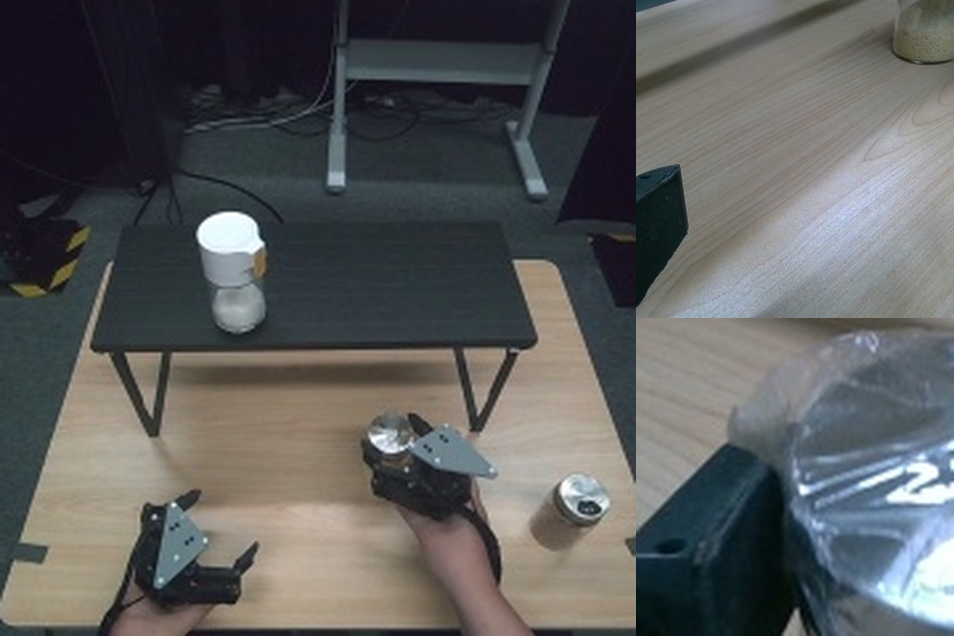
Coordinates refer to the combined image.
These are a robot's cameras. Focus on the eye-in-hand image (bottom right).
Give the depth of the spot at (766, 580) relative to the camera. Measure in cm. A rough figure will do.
8 centimeters
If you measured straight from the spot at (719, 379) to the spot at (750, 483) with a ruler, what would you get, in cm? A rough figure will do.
21 centimeters
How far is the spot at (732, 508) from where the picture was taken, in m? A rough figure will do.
0.08 meters
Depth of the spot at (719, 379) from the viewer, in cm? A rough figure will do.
29 centimeters
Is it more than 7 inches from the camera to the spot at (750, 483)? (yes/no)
no
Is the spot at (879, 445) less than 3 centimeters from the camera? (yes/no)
no
